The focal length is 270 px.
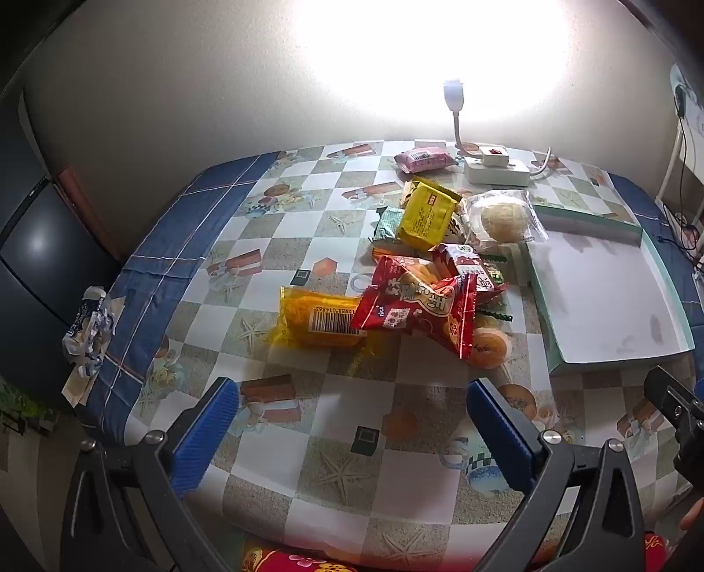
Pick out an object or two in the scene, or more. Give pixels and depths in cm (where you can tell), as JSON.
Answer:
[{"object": "yellow packet", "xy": [427, 216], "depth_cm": 27.5}, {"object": "empty shallow green-rimmed box", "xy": [607, 291]}, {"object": "red cracker packet", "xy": [418, 308], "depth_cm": 18.4}, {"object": "clear-wrapped bun", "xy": [504, 218]}, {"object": "orange-yellow cake packet", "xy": [317, 321], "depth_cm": 24.2}, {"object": "pink packet", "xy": [423, 159], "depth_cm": 39.3}]

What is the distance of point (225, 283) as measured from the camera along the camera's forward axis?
34.7 centimetres

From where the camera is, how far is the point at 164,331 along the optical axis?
0.319 m

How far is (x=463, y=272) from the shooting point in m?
0.225

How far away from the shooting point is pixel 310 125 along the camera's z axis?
523 millimetres

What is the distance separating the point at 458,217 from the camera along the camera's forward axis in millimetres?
311

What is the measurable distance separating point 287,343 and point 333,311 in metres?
0.071

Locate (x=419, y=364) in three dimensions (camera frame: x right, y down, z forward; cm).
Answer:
(6.4, 5.8, 24.1)

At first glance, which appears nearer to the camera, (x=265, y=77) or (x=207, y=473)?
(x=207, y=473)

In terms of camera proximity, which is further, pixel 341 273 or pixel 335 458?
pixel 341 273

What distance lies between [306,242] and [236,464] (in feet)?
0.945

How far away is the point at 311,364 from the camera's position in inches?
10.23

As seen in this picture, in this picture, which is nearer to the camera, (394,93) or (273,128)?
(394,93)

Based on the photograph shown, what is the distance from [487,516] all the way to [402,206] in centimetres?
36.1

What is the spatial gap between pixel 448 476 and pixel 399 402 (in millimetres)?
81

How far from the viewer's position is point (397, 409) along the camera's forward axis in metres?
0.221

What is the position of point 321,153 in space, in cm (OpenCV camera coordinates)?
(-6.5, -32.5, 52.6)

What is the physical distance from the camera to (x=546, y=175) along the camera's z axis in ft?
1.254
